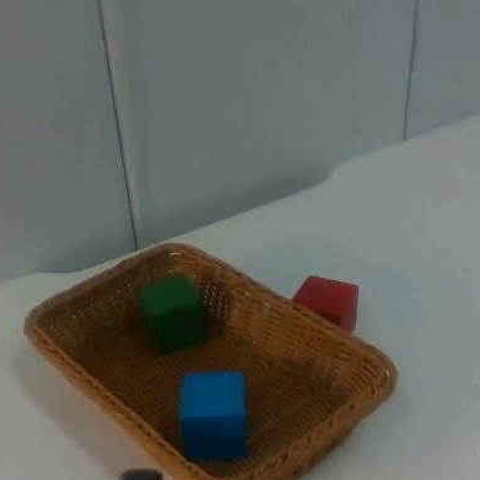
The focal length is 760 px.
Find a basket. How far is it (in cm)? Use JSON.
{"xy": [315, 378], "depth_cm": 64.6}
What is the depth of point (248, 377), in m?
0.672
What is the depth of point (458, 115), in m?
1.048
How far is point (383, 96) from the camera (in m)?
0.965
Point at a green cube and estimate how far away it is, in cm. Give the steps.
Position in the image: (173, 306)
Edges: (164, 280), (186, 347)
Span in pixels = √((186 - 164)² + (347 - 280)²) = 71 px
Physical span ≈ 6.6 cm
Distance = focal length · physical span / span in pixels = 760 · 6.6 / 71 = 70.6 cm
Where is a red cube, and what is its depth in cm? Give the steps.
Position in the image: (333, 298)
Edges: (304, 282), (356, 311)
Span in pixels = √((356 - 304)² + (311 - 282)²) = 60 px
Physical span ≈ 5.3 cm
Distance = focal length · physical span / span in pixels = 760 · 5.3 / 60 = 67.1 cm
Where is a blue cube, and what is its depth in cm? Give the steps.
Position in the image: (213, 396)
Edges: (211, 372), (214, 460)
Span in pixels = √((214 - 211)² + (460 - 372)²) = 88 px
Physical span ≈ 6.9 cm
Distance = focal length · physical span / span in pixels = 760 · 6.9 / 88 = 59.6 cm
